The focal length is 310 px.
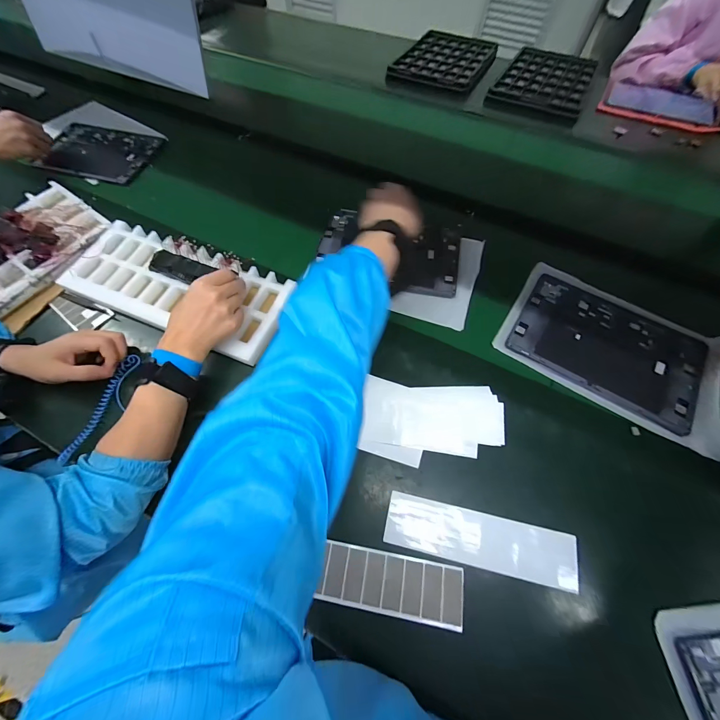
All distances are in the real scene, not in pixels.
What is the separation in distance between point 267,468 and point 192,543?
2.04 inches

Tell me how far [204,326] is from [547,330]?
0.510 metres

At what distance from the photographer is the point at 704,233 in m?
0.816

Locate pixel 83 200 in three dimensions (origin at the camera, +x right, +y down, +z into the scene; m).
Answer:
(-0.516, -0.298, 0.583)

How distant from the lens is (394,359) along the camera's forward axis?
0.455 m

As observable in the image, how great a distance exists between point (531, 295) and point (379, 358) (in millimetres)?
291

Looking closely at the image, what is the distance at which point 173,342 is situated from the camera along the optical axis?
1.316 ft

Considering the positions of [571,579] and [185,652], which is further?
[571,579]

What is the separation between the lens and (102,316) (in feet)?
1.655

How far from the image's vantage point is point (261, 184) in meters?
0.702

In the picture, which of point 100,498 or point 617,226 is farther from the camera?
point 617,226

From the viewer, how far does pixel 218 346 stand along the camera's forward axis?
0.458 meters

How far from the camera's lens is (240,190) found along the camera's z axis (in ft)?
2.271

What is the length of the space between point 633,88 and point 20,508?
1626mm

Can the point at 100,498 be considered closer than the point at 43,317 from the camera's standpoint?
Yes

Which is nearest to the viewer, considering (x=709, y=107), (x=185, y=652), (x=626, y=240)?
(x=185, y=652)

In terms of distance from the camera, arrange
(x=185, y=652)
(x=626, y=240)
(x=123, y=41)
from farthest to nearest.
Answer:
1. (x=626, y=240)
2. (x=123, y=41)
3. (x=185, y=652)

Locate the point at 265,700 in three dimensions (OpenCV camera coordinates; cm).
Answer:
(-3.8, 13.9, 12.7)

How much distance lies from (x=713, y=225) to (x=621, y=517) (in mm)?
882

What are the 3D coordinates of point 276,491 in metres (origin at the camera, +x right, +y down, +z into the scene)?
(-0.050, 0.078, 0.185)

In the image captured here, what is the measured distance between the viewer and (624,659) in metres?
0.332

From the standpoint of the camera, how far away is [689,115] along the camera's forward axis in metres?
0.850

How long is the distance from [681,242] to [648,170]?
28.1 centimetres
